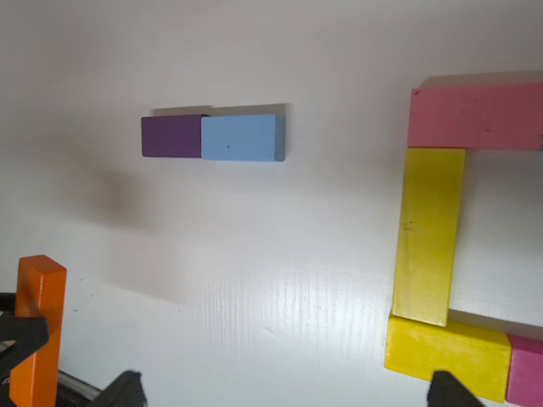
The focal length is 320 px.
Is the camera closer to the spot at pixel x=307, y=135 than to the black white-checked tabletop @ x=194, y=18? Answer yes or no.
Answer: I can't tell, because I don't see any black white-checked tabletop.
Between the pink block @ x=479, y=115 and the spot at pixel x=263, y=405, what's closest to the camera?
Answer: The pink block @ x=479, y=115.
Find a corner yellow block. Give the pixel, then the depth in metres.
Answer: x=447, y=357, 0.169 metres
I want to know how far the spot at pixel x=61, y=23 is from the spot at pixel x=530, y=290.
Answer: 0.421 metres.
